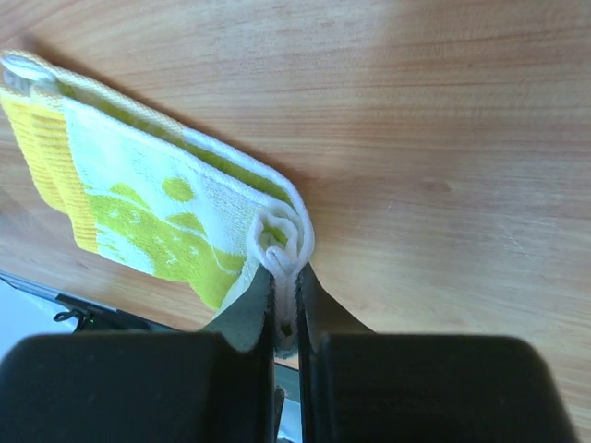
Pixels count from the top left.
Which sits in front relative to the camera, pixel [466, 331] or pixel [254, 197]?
Pixel [254, 197].

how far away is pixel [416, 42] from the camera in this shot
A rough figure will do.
Approx. 8 centimeters.

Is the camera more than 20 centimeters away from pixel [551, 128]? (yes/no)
No.

